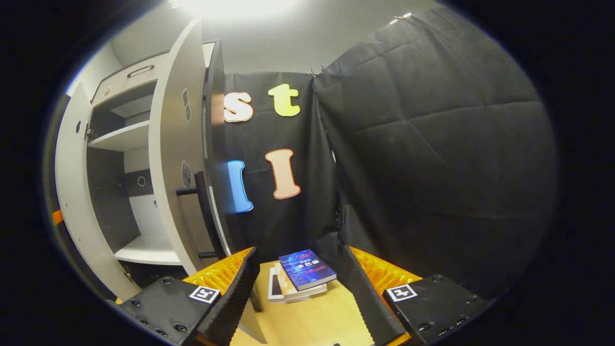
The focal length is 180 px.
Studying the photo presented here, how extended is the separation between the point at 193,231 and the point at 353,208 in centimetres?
99.5

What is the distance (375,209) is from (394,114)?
53.3 cm

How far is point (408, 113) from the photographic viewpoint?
0.52 m

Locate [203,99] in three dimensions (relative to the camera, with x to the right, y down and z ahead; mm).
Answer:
(-249, -207, 327)

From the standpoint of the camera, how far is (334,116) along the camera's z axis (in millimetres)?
979

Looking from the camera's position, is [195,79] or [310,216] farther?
[310,216]

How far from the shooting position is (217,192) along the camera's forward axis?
358 millimetres

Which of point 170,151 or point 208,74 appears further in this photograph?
point 208,74

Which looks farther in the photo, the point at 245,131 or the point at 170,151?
the point at 245,131

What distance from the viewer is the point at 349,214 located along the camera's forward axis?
3.506 feet

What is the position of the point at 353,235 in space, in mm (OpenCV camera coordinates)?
(303, 453, 1022)

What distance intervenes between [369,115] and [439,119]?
0.35 m

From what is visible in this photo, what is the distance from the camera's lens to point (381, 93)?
2.013ft

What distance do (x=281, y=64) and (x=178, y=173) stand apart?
1.29 metres

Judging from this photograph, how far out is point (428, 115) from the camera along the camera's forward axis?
0.45 m

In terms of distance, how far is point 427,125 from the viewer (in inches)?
18.14

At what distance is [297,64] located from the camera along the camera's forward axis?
1098 mm

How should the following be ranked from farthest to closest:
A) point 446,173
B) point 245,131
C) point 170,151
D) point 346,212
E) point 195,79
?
1. point 346,212
2. point 245,131
3. point 446,173
4. point 195,79
5. point 170,151

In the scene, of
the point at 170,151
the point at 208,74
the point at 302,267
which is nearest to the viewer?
the point at 170,151

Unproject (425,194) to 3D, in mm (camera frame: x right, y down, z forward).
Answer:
(433, 86, 522)

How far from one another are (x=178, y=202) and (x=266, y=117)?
920 mm

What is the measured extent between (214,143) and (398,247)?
87.8 cm

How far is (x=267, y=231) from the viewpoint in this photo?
0.95 m
